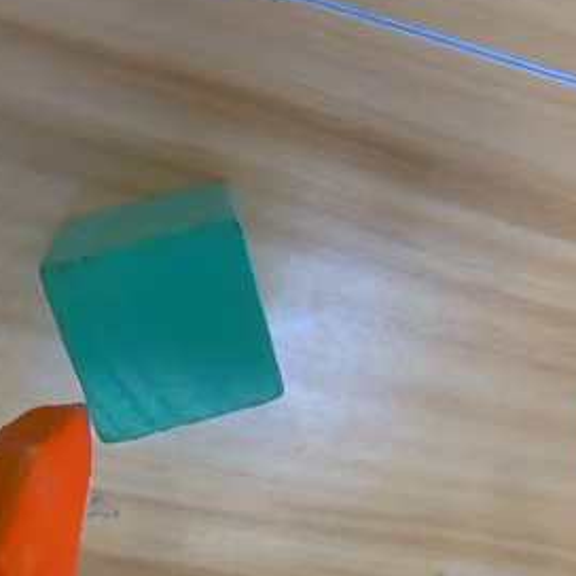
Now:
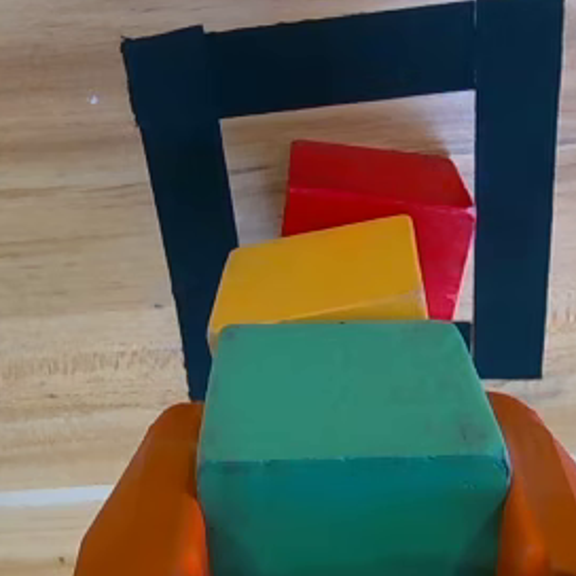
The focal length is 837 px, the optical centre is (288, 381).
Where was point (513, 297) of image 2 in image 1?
out of view
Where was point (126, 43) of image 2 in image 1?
out of view
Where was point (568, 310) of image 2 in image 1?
out of view
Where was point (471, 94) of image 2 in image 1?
out of view
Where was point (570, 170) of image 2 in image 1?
out of view
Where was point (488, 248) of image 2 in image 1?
out of view
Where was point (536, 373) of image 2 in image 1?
out of view
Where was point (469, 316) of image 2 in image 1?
out of view
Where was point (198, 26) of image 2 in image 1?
out of view
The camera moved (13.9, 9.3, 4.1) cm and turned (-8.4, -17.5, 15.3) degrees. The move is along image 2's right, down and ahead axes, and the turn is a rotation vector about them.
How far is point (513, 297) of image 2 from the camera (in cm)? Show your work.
Match in image 1: out of view, so can't triangulate
Depth by eye ≈ 22.6 cm
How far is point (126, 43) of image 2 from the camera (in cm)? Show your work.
Match in image 1: out of view, so can't triangulate
Depth by eye ≈ 19.6 cm
